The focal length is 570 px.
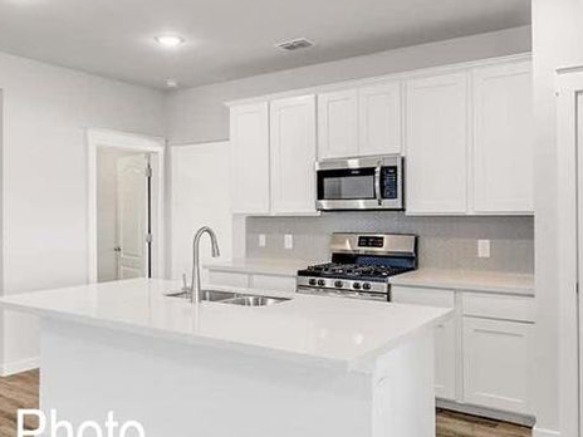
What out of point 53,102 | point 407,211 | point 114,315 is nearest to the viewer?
point 114,315

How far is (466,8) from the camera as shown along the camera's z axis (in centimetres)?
374

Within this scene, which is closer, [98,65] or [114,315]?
[114,315]

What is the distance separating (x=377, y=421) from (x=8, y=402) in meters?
3.02

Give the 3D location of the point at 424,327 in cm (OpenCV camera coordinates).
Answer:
(52, 43, 231)

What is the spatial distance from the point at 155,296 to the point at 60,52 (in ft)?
8.82

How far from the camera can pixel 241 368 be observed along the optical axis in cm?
236

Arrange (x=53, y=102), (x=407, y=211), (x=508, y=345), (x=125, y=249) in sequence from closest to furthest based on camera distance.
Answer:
(x=508, y=345), (x=407, y=211), (x=53, y=102), (x=125, y=249)

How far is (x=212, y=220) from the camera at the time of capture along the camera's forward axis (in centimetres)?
582

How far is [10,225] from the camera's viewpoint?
15.2 ft

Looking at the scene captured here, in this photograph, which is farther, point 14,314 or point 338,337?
point 14,314

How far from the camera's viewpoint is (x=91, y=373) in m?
2.93

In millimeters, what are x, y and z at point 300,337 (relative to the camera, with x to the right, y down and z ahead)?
(30, 427, 2063)

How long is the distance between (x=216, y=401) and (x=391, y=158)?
2.39 metres

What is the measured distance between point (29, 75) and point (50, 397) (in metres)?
2.93

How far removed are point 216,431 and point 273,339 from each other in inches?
27.1

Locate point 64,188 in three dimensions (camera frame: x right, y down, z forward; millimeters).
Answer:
(-2063, -266, 5118)

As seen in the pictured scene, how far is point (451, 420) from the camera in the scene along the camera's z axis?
3.70 metres

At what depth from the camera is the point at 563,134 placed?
322cm

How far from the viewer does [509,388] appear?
356 centimetres

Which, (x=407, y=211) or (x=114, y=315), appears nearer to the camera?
(x=114, y=315)

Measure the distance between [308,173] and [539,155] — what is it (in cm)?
186

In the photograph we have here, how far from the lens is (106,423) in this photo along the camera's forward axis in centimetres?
287
